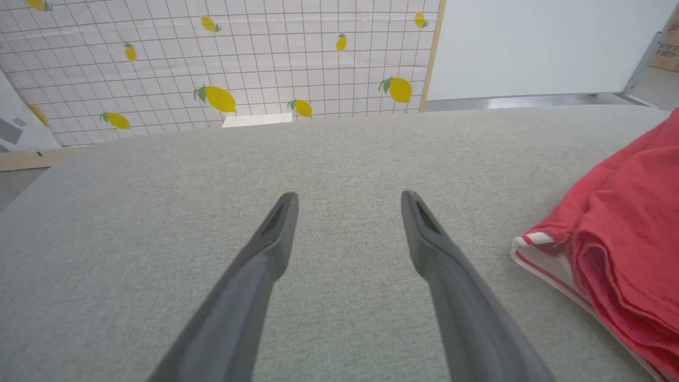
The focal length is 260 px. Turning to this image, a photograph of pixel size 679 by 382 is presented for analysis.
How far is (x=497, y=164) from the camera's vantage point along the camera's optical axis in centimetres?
28.4

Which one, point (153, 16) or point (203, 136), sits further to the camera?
point (153, 16)

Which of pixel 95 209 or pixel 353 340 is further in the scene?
pixel 95 209

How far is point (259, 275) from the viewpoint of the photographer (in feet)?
0.24

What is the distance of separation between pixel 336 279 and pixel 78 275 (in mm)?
201

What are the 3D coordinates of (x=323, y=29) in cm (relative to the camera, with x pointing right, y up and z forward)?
(-4.2, 44.3, 74.7)

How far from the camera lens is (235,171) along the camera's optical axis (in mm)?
283

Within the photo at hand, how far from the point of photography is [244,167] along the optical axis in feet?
0.94

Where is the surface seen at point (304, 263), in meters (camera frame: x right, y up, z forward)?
(-0.026, -0.062, 0.193)

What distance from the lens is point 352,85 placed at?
0.87 m

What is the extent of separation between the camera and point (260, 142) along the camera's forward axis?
33.6 cm

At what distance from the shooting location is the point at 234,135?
1.169ft

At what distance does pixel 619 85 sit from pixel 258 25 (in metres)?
1.75

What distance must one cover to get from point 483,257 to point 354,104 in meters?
0.79

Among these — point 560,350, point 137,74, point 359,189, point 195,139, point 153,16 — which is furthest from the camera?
point 137,74

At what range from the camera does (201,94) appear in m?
0.82

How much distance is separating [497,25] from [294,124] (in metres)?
1.04
